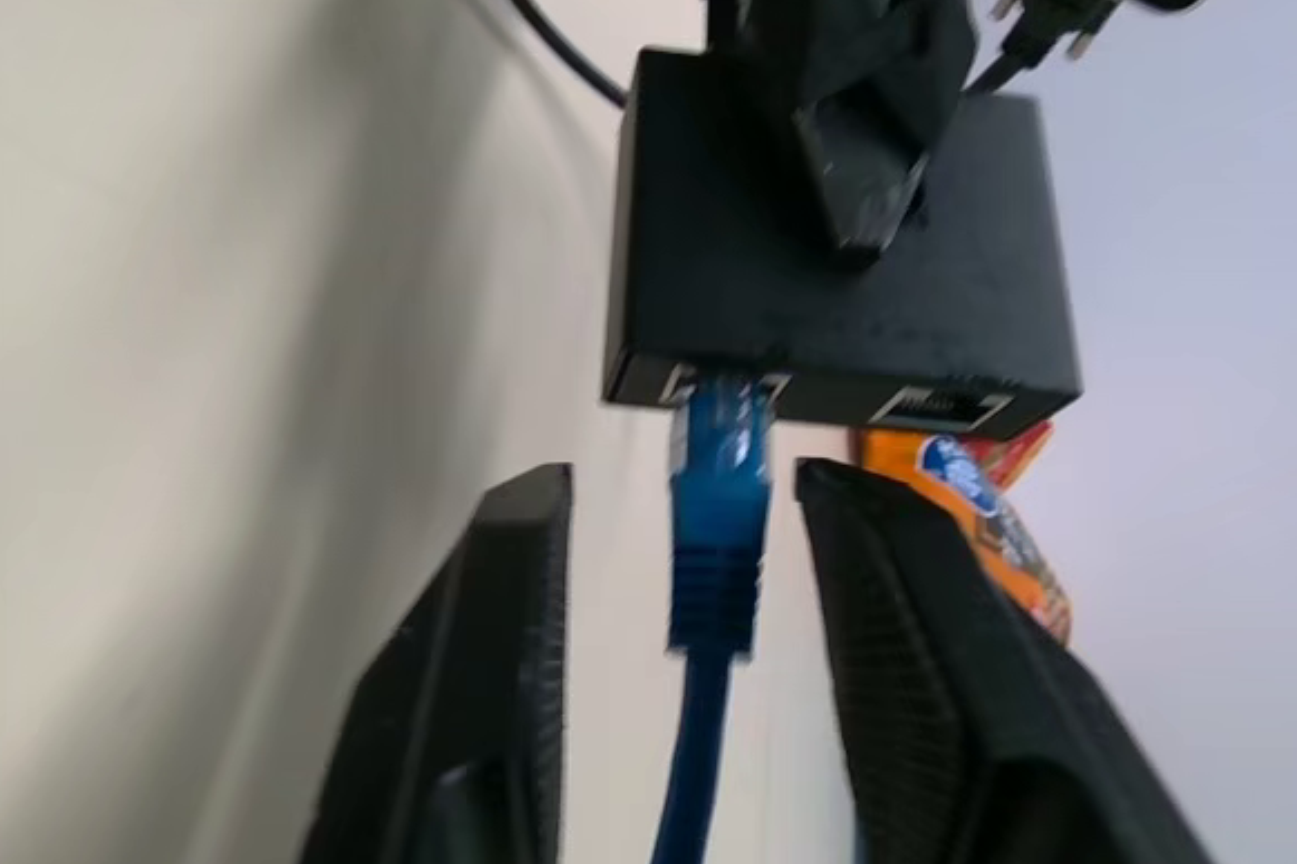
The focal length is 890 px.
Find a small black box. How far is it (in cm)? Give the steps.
Pixel: (949, 338)
Edges: (617, 226), (1060, 264)
Size in pixels = √((1060 - 617)² + (264 - 226)²) = 445 px
Physical size ≈ 5.6 cm
Distance from the camera = focal length · physical size / size in pixels = 890 · 5.6 / 445 = 11.2 cm
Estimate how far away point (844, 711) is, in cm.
8.3
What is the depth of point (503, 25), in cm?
26.3
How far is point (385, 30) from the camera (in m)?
0.215
